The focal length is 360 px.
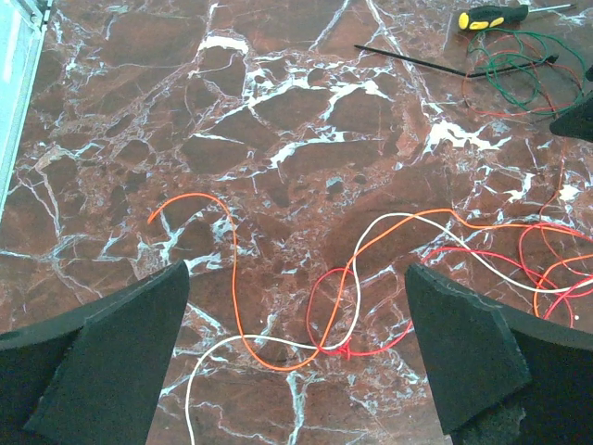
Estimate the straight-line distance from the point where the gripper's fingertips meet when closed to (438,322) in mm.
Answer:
64

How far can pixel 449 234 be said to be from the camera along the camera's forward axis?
1.116 feet

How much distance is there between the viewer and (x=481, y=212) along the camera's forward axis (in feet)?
1.138

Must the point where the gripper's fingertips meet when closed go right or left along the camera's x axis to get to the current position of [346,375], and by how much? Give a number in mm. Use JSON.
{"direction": "right", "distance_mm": 46}

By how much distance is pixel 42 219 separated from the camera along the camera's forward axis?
0.364m

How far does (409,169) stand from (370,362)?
0.191 m

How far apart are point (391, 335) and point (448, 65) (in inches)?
12.41

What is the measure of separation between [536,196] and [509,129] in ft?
0.261

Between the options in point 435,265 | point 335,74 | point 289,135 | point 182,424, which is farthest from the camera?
point 335,74

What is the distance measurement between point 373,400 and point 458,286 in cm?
21.5

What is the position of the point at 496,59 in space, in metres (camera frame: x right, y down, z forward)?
(0.232, -0.191, 0.418)

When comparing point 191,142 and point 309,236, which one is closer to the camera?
point 309,236

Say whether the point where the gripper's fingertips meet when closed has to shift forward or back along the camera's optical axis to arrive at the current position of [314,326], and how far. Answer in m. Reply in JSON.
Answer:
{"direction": "forward", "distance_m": 0.164}

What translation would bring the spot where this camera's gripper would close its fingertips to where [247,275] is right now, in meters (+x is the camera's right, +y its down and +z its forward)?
(-0.039, 0.030, 0.183)

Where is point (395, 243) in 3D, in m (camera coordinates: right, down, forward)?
(0.091, 0.018, 0.339)

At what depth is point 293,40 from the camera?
0.443m

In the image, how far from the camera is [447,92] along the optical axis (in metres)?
0.403

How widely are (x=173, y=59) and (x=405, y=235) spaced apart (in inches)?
13.52

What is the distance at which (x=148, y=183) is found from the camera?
375 mm

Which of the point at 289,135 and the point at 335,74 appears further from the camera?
the point at 335,74

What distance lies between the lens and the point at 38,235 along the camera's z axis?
357 mm

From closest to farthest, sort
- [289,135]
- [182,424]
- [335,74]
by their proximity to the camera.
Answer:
[182,424]
[289,135]
[335,74]

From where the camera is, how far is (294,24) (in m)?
0.454

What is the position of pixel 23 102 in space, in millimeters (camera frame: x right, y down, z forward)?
(-324, -143, 424)

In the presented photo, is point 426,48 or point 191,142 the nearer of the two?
point 191,142

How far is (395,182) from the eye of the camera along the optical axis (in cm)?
36.3

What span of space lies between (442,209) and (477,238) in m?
0.042
